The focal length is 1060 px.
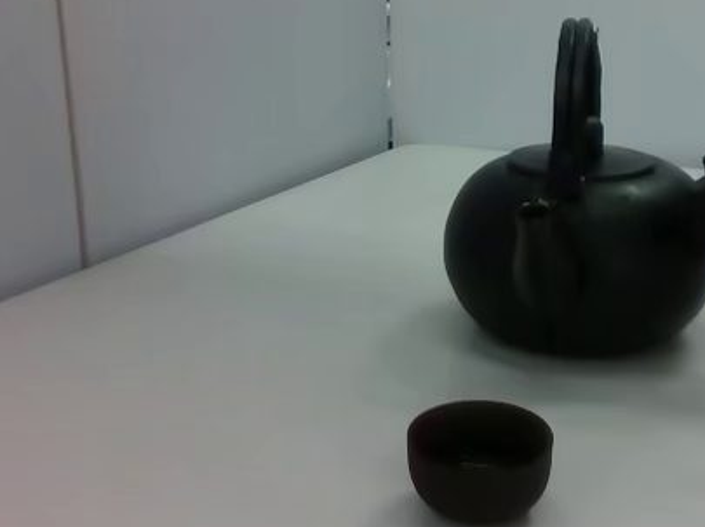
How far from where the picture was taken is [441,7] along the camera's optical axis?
941mm

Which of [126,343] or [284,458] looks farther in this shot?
[126,343]

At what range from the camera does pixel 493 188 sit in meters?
0.501

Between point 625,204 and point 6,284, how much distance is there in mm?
353

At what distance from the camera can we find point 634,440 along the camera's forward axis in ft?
1.390

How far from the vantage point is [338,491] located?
398 mm

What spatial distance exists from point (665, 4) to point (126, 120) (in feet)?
1.482

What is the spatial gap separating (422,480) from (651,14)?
610 mm

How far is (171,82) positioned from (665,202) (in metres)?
0.366

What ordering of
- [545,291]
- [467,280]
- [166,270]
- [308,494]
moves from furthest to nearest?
1. [166,270]
2. [467,280]
3. [545,291]
4. [308,494]

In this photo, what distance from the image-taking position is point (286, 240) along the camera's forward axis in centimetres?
70.7

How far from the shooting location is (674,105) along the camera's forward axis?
87.4cm

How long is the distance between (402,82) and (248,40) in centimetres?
23.5

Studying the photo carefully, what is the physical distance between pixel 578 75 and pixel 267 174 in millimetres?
391

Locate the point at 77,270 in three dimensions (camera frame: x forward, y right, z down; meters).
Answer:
(0.663, -0.168, 0.004)

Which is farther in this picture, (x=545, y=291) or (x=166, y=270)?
(x=166, y=270)

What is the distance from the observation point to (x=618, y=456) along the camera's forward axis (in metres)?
0.412

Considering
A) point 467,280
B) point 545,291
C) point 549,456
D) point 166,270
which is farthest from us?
point 166,270

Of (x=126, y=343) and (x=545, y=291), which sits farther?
(x=126, y=343)

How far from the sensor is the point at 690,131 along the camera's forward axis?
2.869 ft

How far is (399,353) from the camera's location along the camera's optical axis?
0.518 meters

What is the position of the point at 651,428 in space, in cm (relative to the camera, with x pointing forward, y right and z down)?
(43.3, 12.2, 6.8)

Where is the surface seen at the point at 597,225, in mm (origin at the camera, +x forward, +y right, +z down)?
(466, 109, -17)
